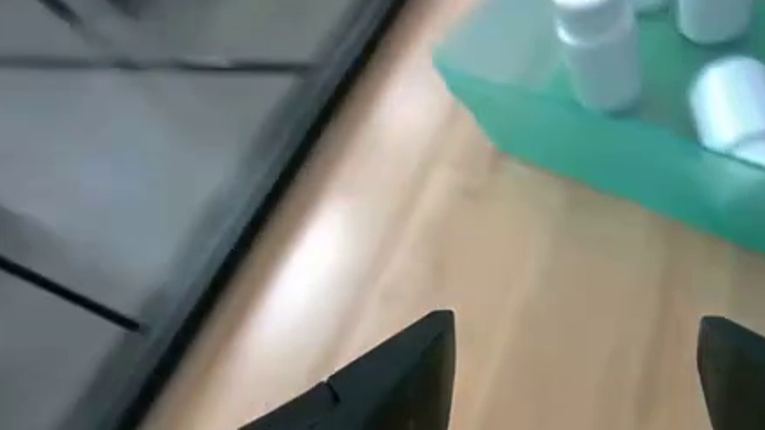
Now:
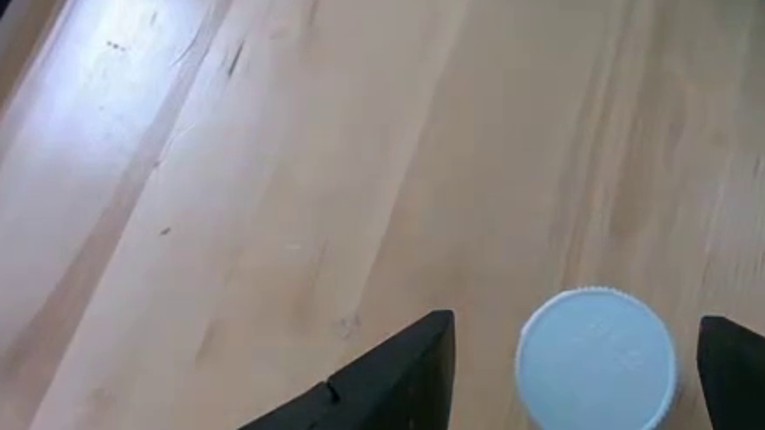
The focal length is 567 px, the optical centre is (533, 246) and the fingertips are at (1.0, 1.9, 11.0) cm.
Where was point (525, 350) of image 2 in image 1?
out of view
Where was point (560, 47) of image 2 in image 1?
[602, 287]
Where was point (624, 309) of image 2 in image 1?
out of view
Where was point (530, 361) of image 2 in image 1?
out of view
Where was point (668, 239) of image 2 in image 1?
[674, 423]
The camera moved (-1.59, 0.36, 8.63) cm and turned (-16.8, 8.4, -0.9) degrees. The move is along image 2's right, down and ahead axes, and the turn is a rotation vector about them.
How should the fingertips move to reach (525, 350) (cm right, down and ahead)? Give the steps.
In image 1: out of view, so can't triangulate
Depth ≈ 10.1 cm
Right of the camera = (x − centre x) × depth / focal length = (525 − 533) × 10.1 / 567 = -0.1 cm
Down from the camera = (y − centre y) × depth / focal length = (350 − 246) × 10.1 / 567 = 1.9 cm
Offset = (right, down, depth) − fingertips = (-0.1, 1.9, 10.1) − (1.0, 1.9, 11.0) = (-1.1, 0.0, -0.9) cm
If I closed now, would that point be between the fingertips? yes
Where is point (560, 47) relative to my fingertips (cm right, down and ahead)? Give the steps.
In image 1: (602, 287)
Lens distortion: small
Corrected for the turn = (602, 287) rotated by (16.8, -8.4, 0.9) degrees = (519, 119)
Disparity in y = 119 − 47 = 72 px
Pixels from centre = 119 − 246 = -127 px
Depth = (focal length × move down − pixels from centre × move ahead) / disparity = (567 × 0.36 − (-127) × 8.63) / 72 = (204.12 − (-1096.01)) / 72 = 1300.13 / 72 = 18.1 cm
Right of the camera = (x − centre x) × depth / focal length = (560 − 533) × 18.1 / 567 = 0.9 cm
Down from the camera = (y − centre y) × depth / focal length = (47 − 246) × 18.1 / 567 = -6.4 cm
Offset = (right, down, depth) − fingertips = (0.9, -6.4, 18.1) − (1.0, 1.9, 11.0) = (-0.1, -8.3, 7.1) cm
If I closed now, would that point be between the fingertips? no
